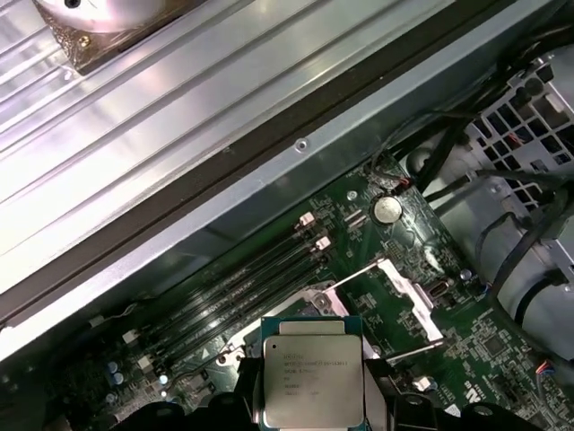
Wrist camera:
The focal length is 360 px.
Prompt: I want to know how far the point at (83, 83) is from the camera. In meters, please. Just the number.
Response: 0.310

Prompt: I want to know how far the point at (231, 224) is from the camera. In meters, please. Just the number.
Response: 0.197

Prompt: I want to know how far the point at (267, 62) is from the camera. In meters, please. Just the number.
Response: 0.310

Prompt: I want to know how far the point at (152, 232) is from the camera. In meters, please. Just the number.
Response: 0.118

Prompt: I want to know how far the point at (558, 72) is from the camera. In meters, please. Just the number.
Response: 0.194

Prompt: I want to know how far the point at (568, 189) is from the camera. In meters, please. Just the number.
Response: 0.205

